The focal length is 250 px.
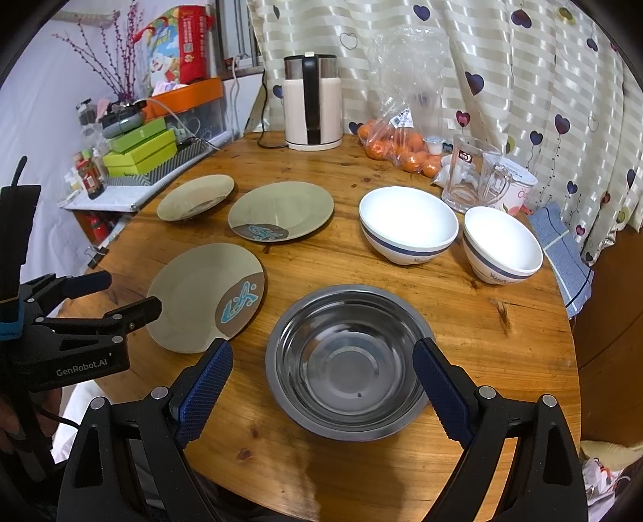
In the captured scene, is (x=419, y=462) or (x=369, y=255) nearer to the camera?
(x=419, y=462)

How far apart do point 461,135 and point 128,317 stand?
475 mm

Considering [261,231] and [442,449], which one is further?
[261,231]

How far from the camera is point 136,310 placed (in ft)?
0.451

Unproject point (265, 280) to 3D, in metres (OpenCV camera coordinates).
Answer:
(-0.062, 0.008, 0.272)

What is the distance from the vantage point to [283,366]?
0.174 metres

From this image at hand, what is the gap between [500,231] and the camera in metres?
0.256

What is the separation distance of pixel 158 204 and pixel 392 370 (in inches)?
17.90

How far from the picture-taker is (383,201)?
0.279 m

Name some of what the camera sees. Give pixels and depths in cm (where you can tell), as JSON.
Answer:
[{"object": "blue cloth", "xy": [563, 253]}, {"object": "blue band", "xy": [410, 252]}, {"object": "steel bowl", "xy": [346, 357], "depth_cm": 20.7}]

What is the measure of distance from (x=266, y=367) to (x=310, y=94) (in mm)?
467

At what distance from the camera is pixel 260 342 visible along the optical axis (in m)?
0.222

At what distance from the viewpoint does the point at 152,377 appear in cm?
19.2

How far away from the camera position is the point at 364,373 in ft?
0.647

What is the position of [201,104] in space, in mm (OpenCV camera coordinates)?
(-371, -523, 567)

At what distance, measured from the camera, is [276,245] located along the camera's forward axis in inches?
12.23

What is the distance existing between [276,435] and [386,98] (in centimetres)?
58.7

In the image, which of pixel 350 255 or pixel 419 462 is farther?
pixel 350 255
